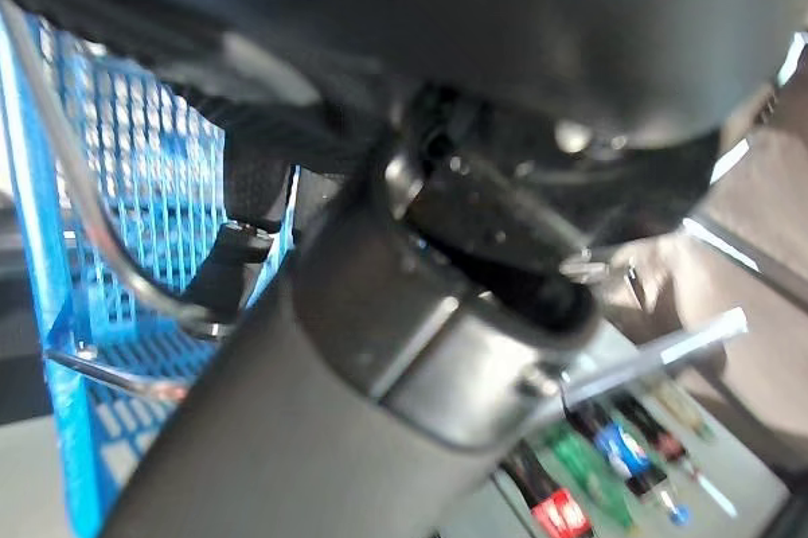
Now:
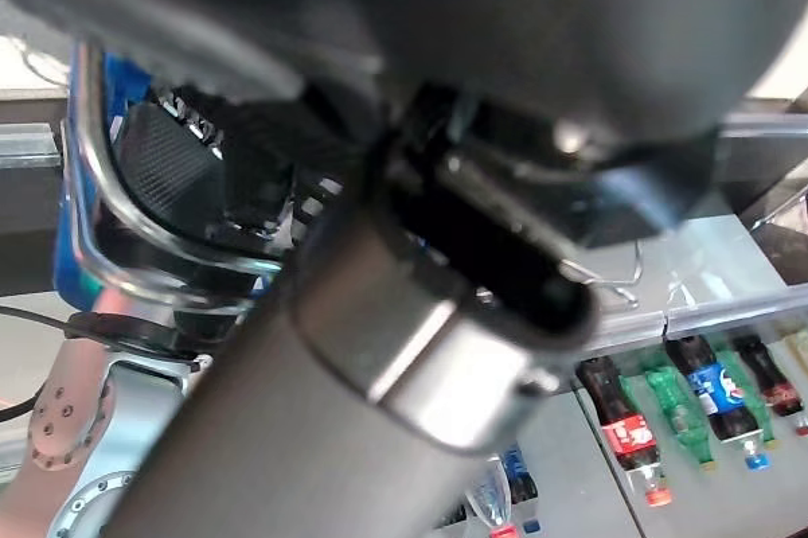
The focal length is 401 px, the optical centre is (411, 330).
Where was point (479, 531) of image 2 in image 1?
out of view
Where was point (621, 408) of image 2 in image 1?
[545, 486]
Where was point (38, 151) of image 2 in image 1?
out of view
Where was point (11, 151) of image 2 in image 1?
out of view
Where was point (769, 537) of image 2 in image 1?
out of view
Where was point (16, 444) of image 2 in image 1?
out of view
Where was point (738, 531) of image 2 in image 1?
out of view
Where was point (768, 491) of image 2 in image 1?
out of view
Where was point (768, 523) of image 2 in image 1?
out of view
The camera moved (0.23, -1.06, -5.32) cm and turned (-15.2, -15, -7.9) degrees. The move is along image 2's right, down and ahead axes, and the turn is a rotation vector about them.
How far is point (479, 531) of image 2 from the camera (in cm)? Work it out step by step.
Same point in image 1: out of view, so can't triangulate
Depth by eye ≈ 71.8 cm
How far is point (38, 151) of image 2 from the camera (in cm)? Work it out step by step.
Same point in image 1: out of view, so can't triangulate
Depth by eye ≈ 54.6 cm
